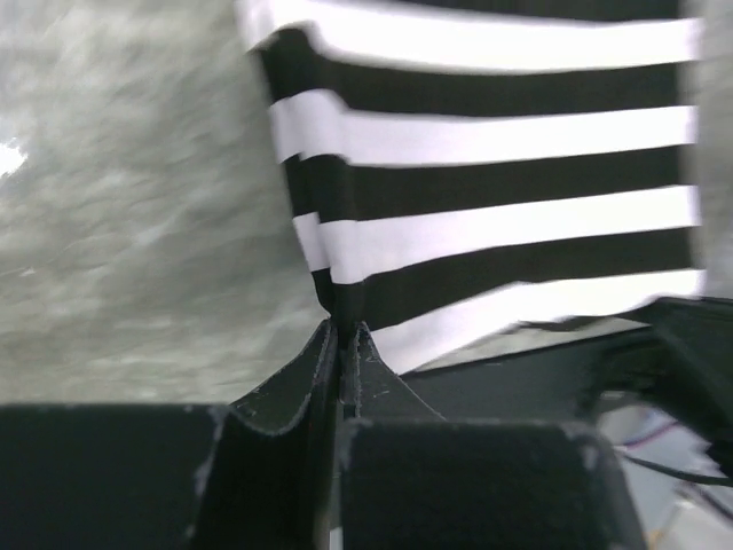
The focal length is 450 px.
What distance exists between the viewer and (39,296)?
16.0 cm

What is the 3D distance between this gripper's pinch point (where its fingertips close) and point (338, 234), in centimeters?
3.5

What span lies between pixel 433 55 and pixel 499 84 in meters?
0.033

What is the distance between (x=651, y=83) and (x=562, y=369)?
20.8cm

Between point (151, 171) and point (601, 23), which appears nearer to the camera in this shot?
point (151, 171)

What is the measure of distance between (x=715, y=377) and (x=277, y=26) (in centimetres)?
22.8

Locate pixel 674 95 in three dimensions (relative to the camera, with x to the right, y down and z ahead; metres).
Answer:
(0.150, -0.088, 0.215)

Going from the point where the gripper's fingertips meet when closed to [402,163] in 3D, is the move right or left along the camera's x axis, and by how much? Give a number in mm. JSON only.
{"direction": "right", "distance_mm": 20}

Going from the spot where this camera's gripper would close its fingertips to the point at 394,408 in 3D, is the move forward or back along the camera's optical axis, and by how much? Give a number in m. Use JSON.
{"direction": "back", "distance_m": 0.071}

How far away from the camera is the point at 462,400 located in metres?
0.300

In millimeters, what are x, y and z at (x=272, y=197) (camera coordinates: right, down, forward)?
(-38, -33, 182)

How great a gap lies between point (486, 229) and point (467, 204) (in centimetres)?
1.5

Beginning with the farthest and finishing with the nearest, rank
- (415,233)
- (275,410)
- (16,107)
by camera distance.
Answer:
(415,233) → (16,107) → (275,410)

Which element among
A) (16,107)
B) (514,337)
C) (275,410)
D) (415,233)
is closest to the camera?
(275,410)

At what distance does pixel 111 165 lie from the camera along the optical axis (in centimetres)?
15.2

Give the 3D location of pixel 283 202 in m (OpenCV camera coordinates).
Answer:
(-0.034, -0.031, 0.185)

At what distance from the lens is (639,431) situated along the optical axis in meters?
0.451

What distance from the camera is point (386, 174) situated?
16.9 cm

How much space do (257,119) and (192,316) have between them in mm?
86

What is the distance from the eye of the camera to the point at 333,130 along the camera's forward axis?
0.516 feet

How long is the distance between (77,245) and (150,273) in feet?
0.087

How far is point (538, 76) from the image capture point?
18.7 cm

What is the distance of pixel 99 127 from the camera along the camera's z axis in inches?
5.72

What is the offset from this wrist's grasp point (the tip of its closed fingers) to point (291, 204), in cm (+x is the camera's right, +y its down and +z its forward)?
(-2.4, -4.8, 3.6)

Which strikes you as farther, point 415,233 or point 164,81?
point 415,233

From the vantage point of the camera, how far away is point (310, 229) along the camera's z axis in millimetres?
162
